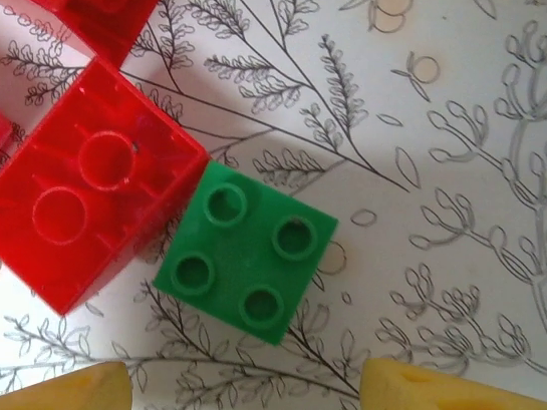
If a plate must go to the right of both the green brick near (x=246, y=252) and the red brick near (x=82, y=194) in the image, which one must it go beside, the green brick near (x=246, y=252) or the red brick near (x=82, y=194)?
the green brick
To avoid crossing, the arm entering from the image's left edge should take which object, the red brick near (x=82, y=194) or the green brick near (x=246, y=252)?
the red brick
